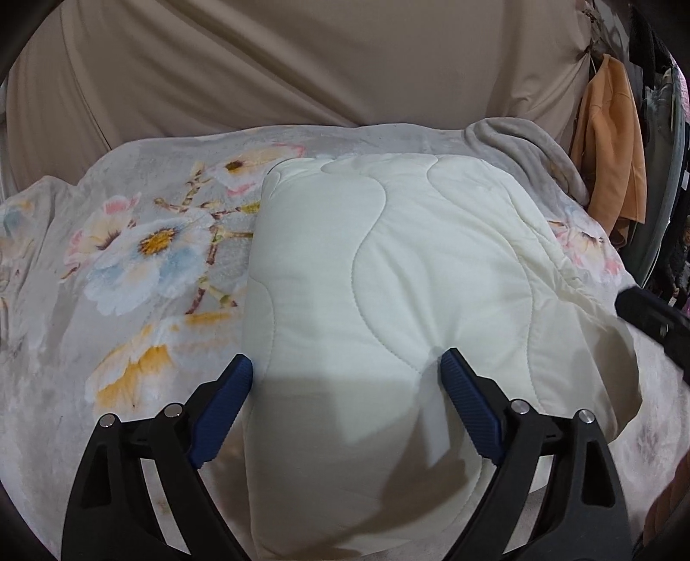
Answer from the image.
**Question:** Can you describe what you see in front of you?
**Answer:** A pale, quilted fabric item with wavy stitching lies on a grey cover printed with large flowers, and my dark gripper fingers reach towards it. Behind it is a draped beige cloth, and some clothes hang on the right, including an orange-tan one.

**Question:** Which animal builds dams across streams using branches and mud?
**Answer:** Beavers build dams across streams using branches and mud.

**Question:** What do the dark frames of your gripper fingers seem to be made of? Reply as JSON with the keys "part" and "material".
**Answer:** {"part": "gripper finger frames", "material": "plastic"}

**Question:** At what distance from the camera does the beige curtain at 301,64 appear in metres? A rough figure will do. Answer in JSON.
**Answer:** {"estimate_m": 0.39}

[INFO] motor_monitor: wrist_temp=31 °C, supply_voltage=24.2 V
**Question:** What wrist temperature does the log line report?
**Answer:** 31 °C

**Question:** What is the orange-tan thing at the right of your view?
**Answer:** A hanging garment

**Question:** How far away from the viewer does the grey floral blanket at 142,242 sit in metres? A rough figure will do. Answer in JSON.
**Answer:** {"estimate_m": 0.31}

